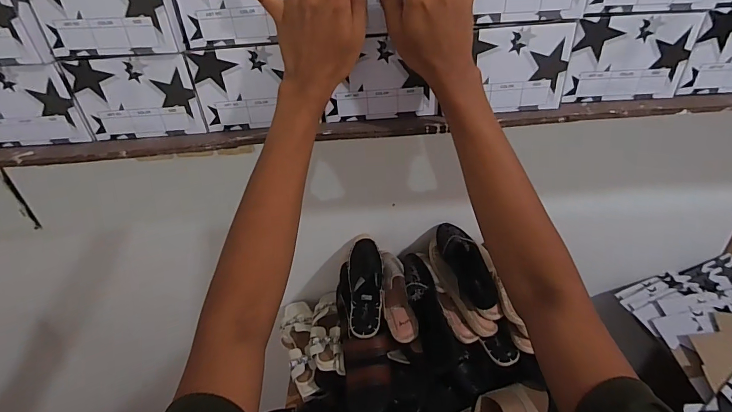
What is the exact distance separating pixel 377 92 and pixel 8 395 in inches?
58.52

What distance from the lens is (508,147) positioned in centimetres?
41.0

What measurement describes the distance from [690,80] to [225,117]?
0.594m

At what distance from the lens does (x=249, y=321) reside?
0.361m

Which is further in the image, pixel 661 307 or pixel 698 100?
pixel 661 307

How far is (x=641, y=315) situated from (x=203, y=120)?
3.770ft

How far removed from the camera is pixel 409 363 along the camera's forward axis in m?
0.893

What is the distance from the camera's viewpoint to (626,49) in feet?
1.516

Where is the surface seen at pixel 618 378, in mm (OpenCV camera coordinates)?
(203, 139, 309)

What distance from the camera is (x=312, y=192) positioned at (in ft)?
3.009

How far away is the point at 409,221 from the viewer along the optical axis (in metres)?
0.970

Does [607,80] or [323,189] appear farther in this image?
[323,189]

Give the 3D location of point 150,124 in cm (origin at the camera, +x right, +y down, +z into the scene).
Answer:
(-28.0, -10.6, 49.8)

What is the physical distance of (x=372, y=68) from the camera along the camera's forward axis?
1.527 feet

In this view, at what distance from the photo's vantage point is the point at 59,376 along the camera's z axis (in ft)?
4.201

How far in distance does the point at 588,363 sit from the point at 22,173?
3.871ft

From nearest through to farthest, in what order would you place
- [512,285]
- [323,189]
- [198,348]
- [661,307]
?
[198,348] → [512,285] → [323,189] → [661,307]

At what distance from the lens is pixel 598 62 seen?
0.471m

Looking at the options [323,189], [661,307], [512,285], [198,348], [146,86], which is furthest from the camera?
[661,307]

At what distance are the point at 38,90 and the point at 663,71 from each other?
769 mm

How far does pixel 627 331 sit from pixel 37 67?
137.7 centimetres

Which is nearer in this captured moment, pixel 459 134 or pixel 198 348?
pixel 198 348

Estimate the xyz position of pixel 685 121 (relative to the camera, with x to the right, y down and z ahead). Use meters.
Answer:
(1.020, -0.268, 1.223)
